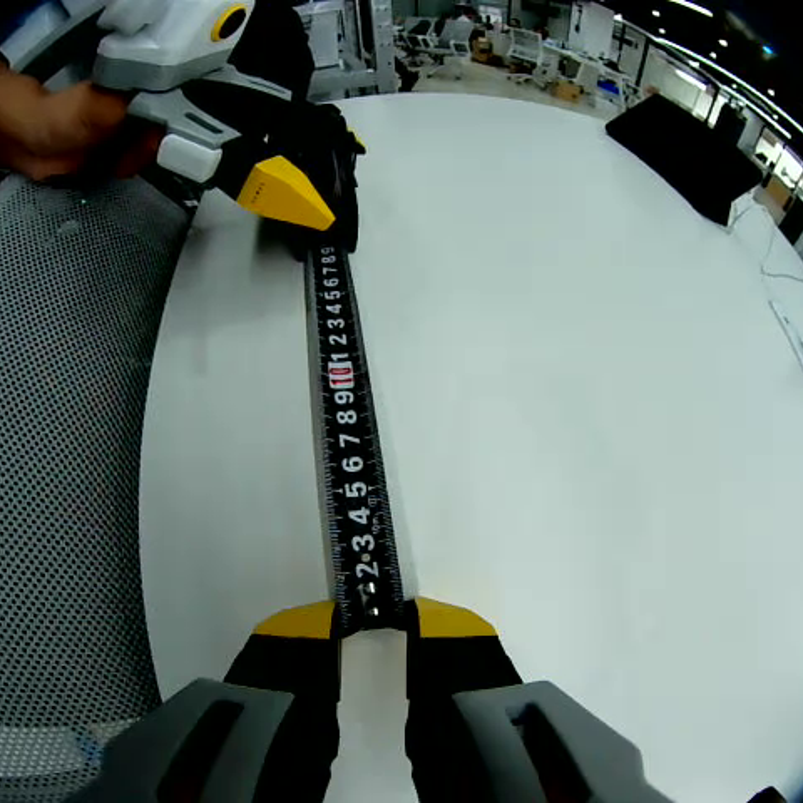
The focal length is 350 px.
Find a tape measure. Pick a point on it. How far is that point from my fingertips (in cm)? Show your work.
Where the fingertips would meet: pixel (385, 585), depth ≈ 12.5 cm
Tape measure: pixel (368, 598), depth ≈ 10.6 cm
Forward = object depth - fingertip depth = 10.6 - 12.5 = -1.9 cm
Right of the fingertips ≈ -0.6 cm
Down from the fingertips ≈ -0.5 cm
Total distance = sqrt(forward^2 + right^2 + down^2) = sqrt((-1.9)^2 + (-0.6)^2 + (-0.5)^2) = 2.1 cm
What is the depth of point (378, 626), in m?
0.102
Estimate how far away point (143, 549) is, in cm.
13.7
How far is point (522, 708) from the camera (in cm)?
4.6
